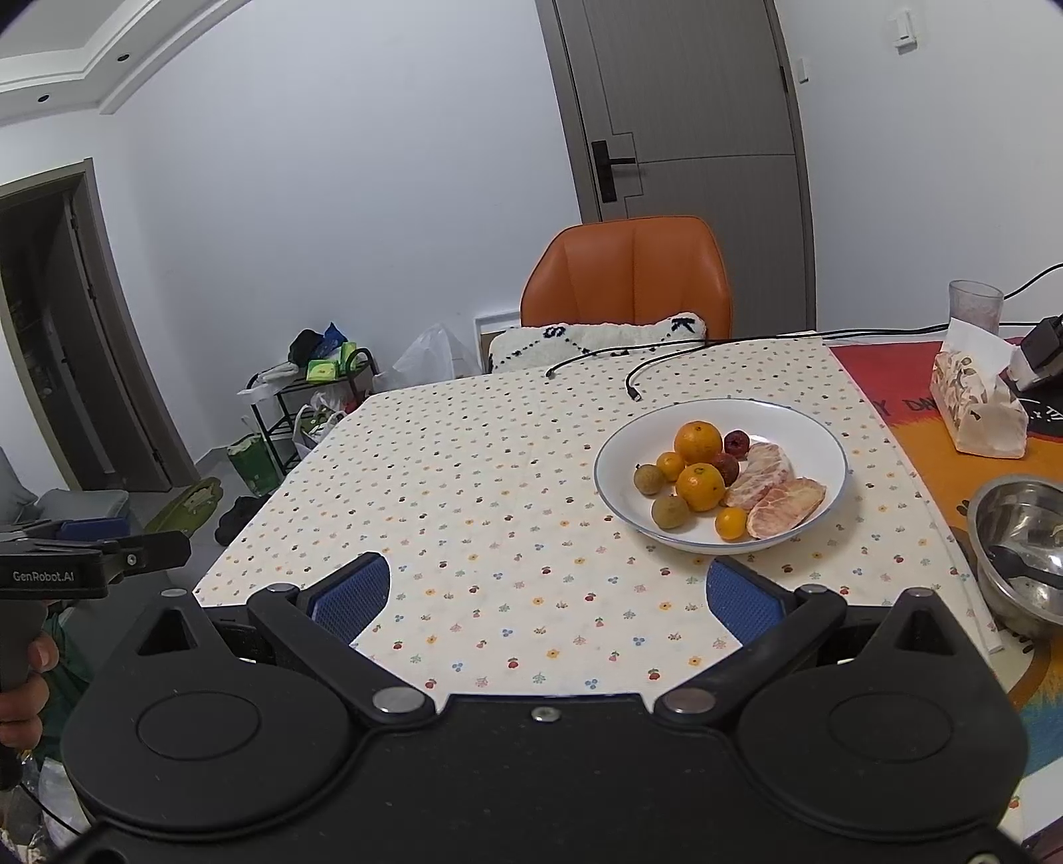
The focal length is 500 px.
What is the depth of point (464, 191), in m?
1.736
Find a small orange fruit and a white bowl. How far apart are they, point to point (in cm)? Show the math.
Small orange fruit: pixel (699, 484), depth ≈ 36.6 cm
White bowl: pixel (817, 457), depth ≈ 37.5 cm
Difference across the image ≈ 11.3 cm
Depth difference = 37.5 - 36.6 = 0.9 cm
Distance = sqrt(difference across the image^2 + depth difference^2) = sqrt(11.3^2 + 0.9^2) = 11.3 cm
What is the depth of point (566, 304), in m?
1.094
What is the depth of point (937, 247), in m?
0.828
